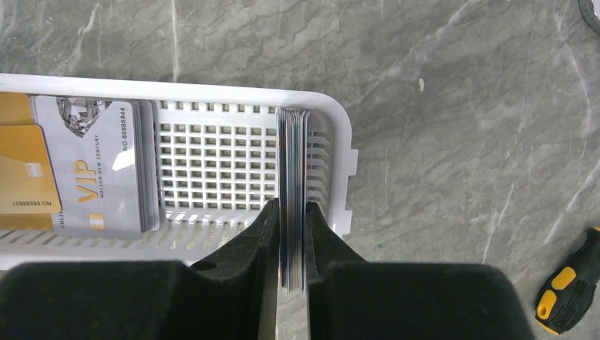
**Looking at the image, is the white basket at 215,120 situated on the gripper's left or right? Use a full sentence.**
With the gripper as reference, the white basket sits to the left.

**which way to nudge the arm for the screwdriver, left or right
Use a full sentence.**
Relative to the end effector, the screwdriver falls on the right.

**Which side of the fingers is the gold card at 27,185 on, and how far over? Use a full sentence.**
In the left-right direction, the gold card at 27,185 is displaced from the claw by 16.0 centimeters left.

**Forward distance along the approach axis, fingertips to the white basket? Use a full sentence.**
Measured along the approach axis, the fingertips are short of the white basket by 6.2 centimeters.

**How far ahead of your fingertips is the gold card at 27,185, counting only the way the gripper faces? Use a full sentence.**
The fingertips would come level with the gold card at 27,185 after a forward move of 2.6 centimeters.

